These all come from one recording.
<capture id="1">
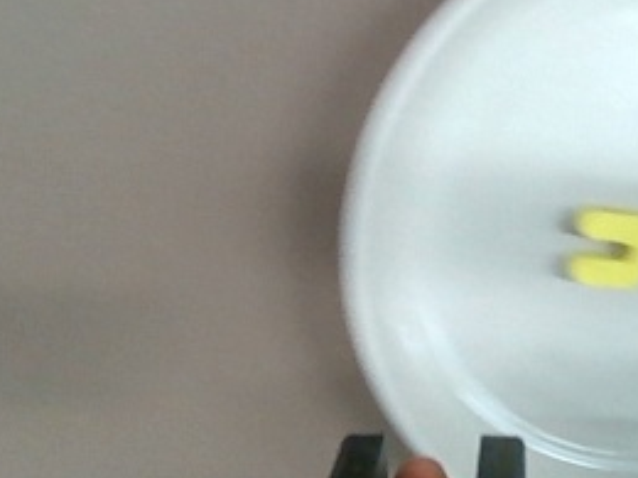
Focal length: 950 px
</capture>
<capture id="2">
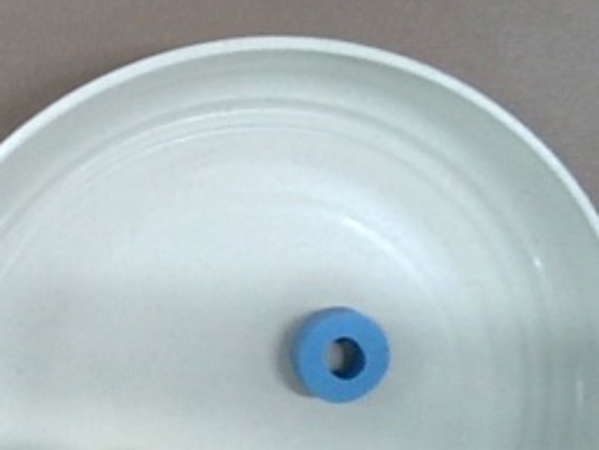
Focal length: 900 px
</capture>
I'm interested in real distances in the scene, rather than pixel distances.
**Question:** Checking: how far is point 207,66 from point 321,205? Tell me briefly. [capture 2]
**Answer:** Close to 5.1 centimeters.

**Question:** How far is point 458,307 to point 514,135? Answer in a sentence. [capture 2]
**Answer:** They're about 5.1 centimeters apart.

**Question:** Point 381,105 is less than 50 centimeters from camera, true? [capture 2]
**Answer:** yep

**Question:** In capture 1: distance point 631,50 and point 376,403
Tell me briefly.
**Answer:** Best guess: 13.6 centimeters.

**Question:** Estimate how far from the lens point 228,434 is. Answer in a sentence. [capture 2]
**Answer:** I'd estimate 24.2 centimeters.

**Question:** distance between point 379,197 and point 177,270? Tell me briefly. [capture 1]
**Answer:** approx 6.8 centimeters

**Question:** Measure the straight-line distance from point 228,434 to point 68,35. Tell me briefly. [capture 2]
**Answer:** Approximately 11.4 centimeters.

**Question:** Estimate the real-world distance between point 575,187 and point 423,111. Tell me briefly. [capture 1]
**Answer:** Straight line: 5.4 centimeters.

